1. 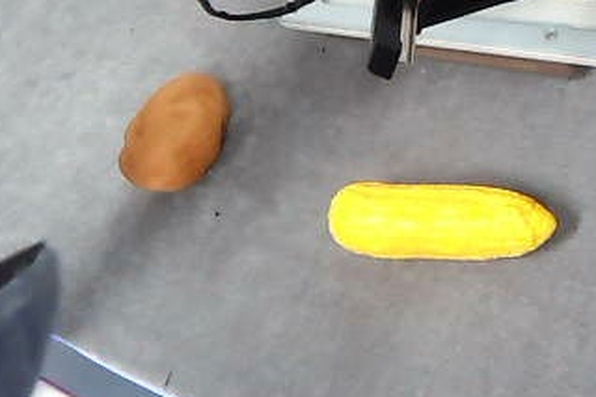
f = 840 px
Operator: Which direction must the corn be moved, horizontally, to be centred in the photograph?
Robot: left
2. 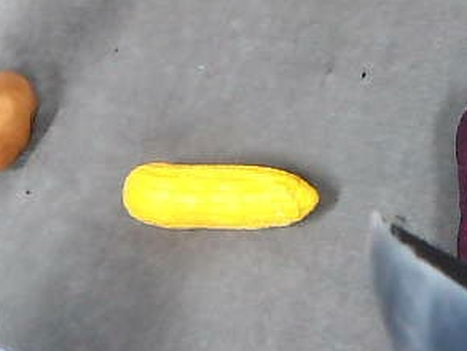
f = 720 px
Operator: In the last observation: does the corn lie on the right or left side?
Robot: left
